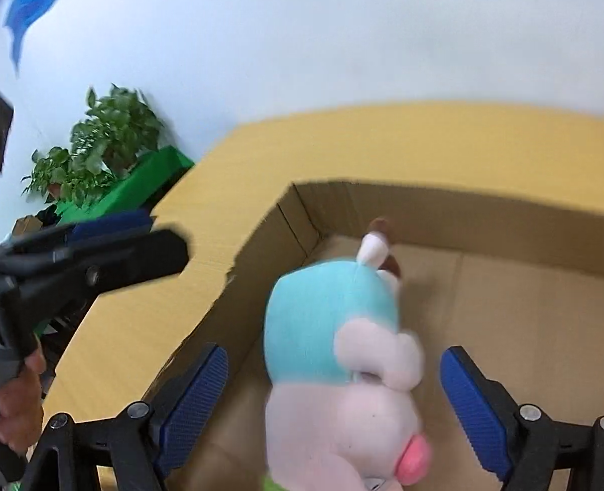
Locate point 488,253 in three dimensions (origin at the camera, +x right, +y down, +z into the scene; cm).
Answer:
(19.5, 0.6, 28.3)

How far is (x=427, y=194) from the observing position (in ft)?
0.928

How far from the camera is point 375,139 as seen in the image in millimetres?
554

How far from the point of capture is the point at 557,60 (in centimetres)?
37.3

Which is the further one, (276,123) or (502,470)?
(276,123)

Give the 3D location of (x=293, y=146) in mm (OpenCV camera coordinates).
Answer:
(-20, -216, 650)

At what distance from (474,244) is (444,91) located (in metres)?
0.462

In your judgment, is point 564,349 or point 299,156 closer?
point 564,349

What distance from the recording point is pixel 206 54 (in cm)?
73.3

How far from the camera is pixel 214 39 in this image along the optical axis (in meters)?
0.688

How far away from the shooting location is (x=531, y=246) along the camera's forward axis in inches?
9.70

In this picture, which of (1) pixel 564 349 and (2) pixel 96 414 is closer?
(1) pixel 564 349

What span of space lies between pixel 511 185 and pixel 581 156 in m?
0.179

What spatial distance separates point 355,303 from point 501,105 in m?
0.611

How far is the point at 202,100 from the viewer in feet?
2.870

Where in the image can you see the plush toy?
(338, 394)

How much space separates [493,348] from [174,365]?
0.285 meters

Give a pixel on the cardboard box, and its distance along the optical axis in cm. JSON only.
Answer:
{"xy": [494, 215], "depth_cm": 25.5}

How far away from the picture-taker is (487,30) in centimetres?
41.6
